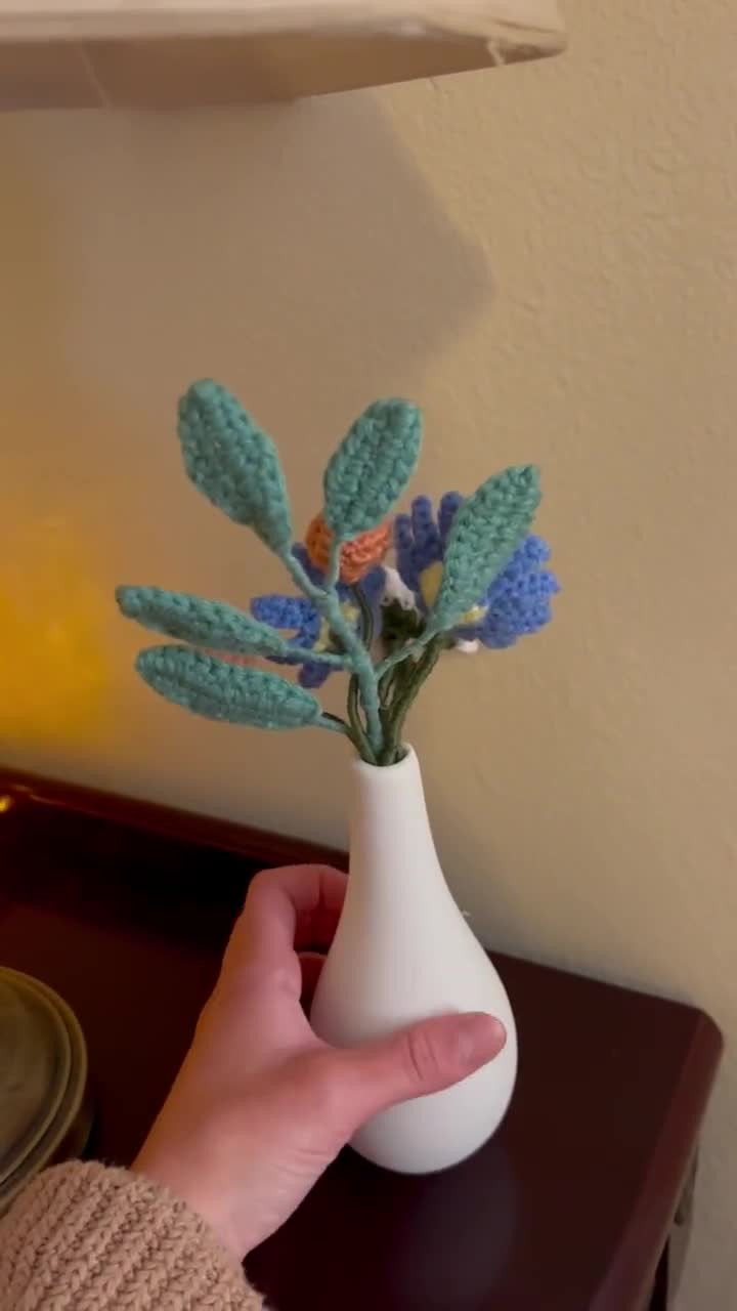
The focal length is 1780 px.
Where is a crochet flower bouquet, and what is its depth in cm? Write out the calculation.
Pixel: (345, 579)
Edges: (125, 614), (542, 543)
Size in pixels = sqrt((542 - 125)^2 + (614 - 543)^2) = 423 px
Physical size ≈ 14.9 cm
Depth = focal length * physical size / size in pixels = 1780 * 14.9 / 423 = 62.7 cm
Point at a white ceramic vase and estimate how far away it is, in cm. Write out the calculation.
Pixel: (409, 973)
Edges: (370, 764), (441, 1166)
Size in pixels = sqrt((441 - 370)^2 + (1166 - 764)^2) = 408 px
Physical size ≈ 16.3 cm
Depth = focal length * physical size / size in pixels = 1780 * 16.3 / 408 = 71.1 cm
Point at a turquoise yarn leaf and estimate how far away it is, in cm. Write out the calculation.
Pixel: (225, 689)
Edges: (135, 663), (318, 716)
Size in pixels = sqrt((318 - 135)^2 + (716 - 663)^2) = 191 px
Physical size ≈ 6.7 cm
Depth = focal length * physical size / size in pixels = 1780 * 6.7 / 191 = 62.4 cm
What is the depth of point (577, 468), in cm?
76.2
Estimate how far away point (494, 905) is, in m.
0.911
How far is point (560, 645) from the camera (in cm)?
80.8
